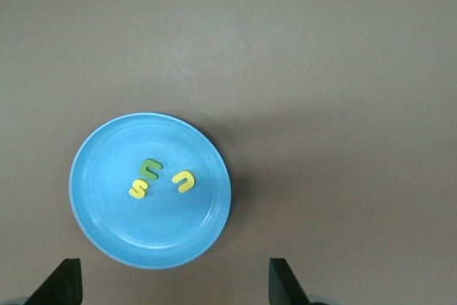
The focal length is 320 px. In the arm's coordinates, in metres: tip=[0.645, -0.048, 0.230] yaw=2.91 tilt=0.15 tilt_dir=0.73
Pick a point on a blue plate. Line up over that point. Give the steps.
Blue plate: pixel (153, 232)
Going straight down, the gripper lands at: (204, 157)
Gap right in the image: about -0.066 m
Gap up in the image: about -0.099 m
Image right, in the arm's axes = (cos(yaw), sin(yaw)) = (cos(2.91), sin(2.91)) = (-0.973, 0.230)
Image up, in the arm's axes = (-sin(yaw), cos(yaw)) = (-0.230, -0.973)
Move = gap right * image right + gap up * image up = -0.066 * (-0.973, 0.230) + (-0.099) * (-0.230, -0.973) = (0.087, 0.081) m
Target = tip + move = (0.645, -0.048) + (0.087, 0.081) = (0.732, 0.033) m
Length of the move = sqrt(0.087^2 + 0.081^2) = 0.119 m
Lined up already (within 0.02 m)? 0.119 >= 0.02, so no
